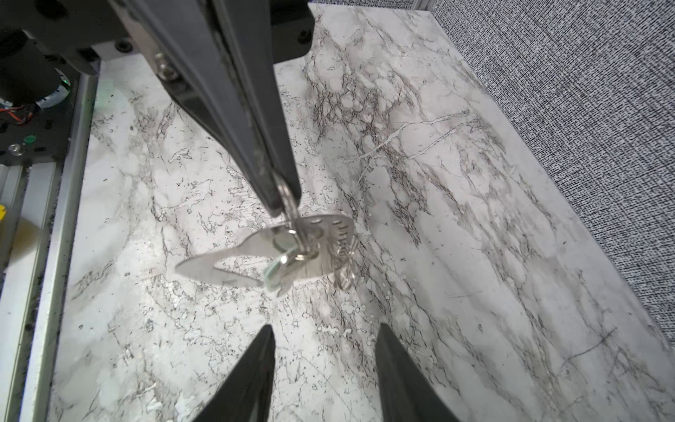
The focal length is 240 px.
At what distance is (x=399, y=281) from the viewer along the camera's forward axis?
294mm

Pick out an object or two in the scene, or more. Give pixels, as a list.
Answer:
- keyring (234,256)

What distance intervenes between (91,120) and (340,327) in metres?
0.400

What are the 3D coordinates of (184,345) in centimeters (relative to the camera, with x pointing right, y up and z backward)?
(-13.6, -12.8, -22.6)

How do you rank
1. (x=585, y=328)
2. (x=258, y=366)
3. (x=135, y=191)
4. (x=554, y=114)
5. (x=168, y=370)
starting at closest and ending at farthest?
(x=258, y=366)
(x=168, y=370)
(x=135, y=191)
(x=585, y=328)
(x=554, y=114)

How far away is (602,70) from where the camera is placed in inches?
15.10

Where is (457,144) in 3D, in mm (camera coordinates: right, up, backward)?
(233, 98, -423)

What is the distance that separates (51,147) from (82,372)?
0.776ft

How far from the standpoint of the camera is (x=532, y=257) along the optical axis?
0.347 m

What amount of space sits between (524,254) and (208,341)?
16.79 inches

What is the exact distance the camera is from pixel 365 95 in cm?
43.3

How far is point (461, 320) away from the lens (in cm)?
28.7

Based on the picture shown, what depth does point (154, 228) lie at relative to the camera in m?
0.266

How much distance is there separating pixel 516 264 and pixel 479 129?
9.63 inches

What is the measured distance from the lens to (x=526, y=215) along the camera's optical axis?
38.1 cm

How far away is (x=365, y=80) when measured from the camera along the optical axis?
0.453 m

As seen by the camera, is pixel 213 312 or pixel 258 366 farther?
pixel 213 312

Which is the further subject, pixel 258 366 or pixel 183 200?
pixel 183 200
